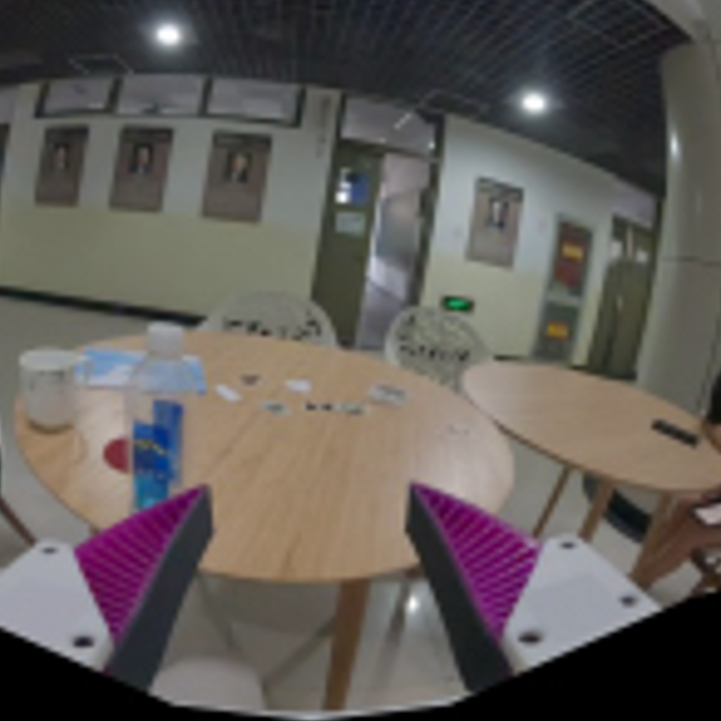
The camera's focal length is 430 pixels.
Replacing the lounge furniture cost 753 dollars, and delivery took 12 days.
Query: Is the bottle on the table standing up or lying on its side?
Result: Standing upright
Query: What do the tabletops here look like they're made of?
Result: They look like they're made of light-coloured wood.
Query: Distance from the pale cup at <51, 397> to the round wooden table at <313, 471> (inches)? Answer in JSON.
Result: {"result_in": 14.5}
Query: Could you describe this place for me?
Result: It's an indoor common area with round tables, pale patterned chairs and a dark grid ceiling with bright lights. Framed portraits hang on the walls, and there is a doorway at the back. A bottle, a cup and some small items sit on the nearest table.
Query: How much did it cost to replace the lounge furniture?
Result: 753 dollars
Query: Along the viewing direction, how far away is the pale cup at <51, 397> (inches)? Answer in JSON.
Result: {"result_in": 18.3}
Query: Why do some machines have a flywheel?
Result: A flywheel stores rotational energy and helps keep the machine's speed steady.
